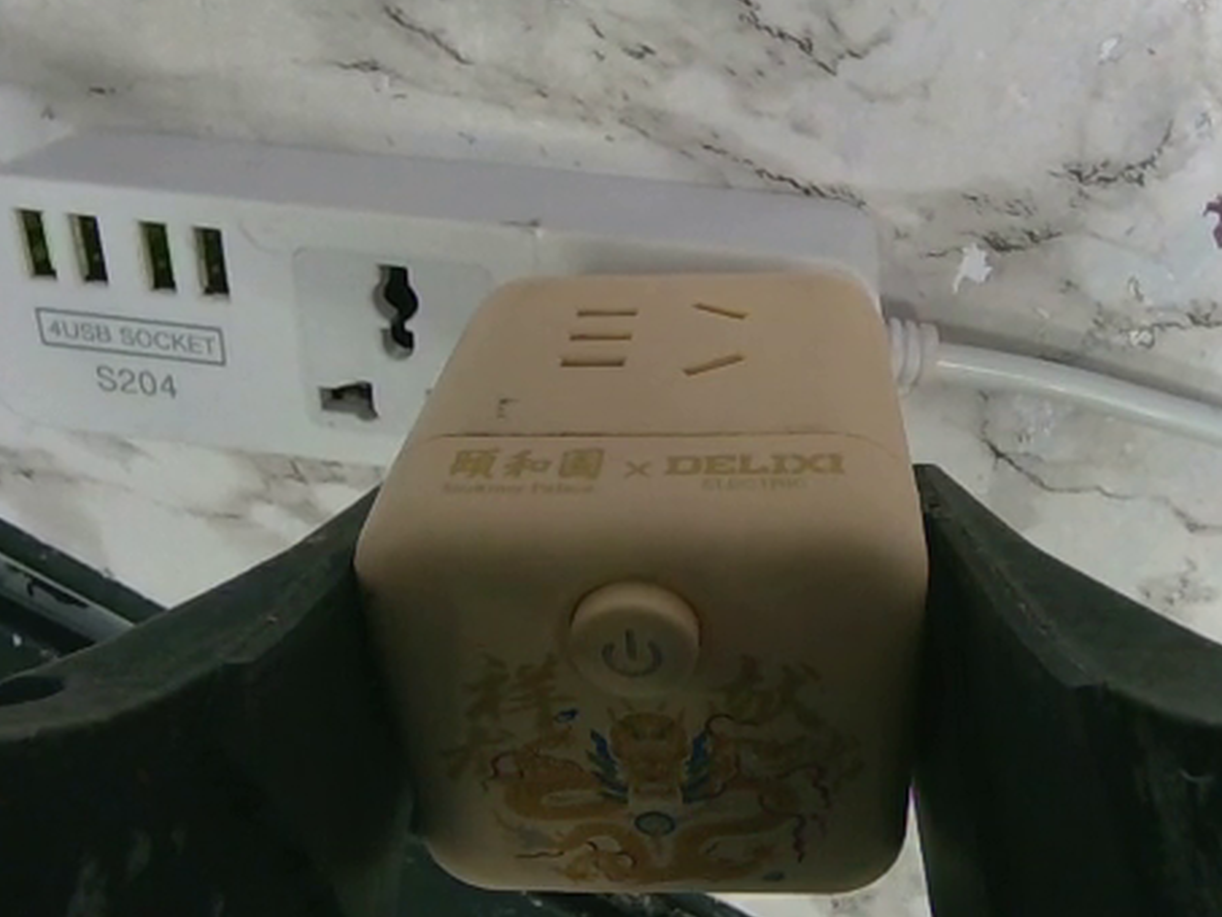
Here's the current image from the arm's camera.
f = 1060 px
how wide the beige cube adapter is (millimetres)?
54 millimetres
